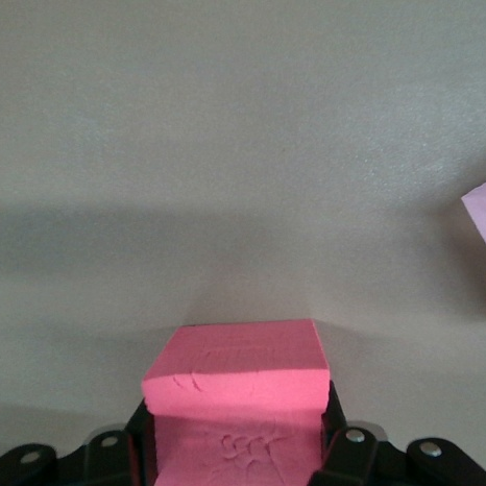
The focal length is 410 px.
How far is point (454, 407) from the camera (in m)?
0.188
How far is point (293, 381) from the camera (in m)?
0.127
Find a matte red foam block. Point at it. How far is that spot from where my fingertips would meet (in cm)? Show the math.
Where the fingertips would meet: pixel (242, 398), depth ≈ 16.4 cm
Matte red foam block: pixel (238, 391), depth ≈ 12.7 cm
Ahead = object depth - fingertip depth = 12.7 - 16.4 = -3.7 cm
Right of the fingertips ≈ 0.1 cm
Down from the fingertips ≈ -1.6 cm
Total distance = √(ahead² + right² + down²) = √((-3.7)² + 0.1² + (-1.6)²) = 4.0 cm
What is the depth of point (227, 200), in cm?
17.7
